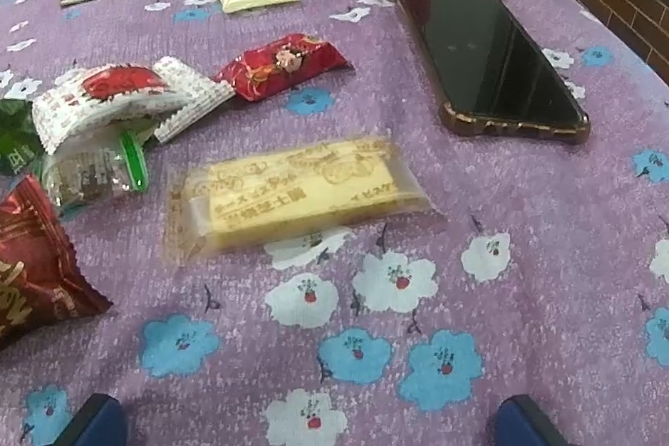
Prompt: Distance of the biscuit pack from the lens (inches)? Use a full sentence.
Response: Along the camera's viewing axis, the biscuit pack is 5.5in out.

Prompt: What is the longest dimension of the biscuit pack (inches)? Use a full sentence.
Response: At full length, the biscuit pack measures close to 3.4in.

